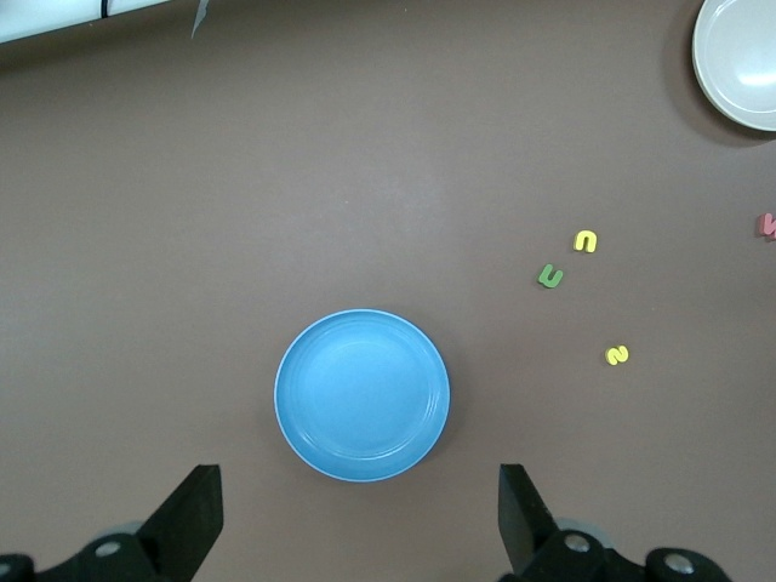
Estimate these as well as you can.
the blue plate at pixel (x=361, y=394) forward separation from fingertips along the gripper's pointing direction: 38.0 centimeters
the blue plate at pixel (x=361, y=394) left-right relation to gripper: left
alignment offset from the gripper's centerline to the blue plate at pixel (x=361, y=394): left: 2.5 centimeters, down: 8.6 centimeters
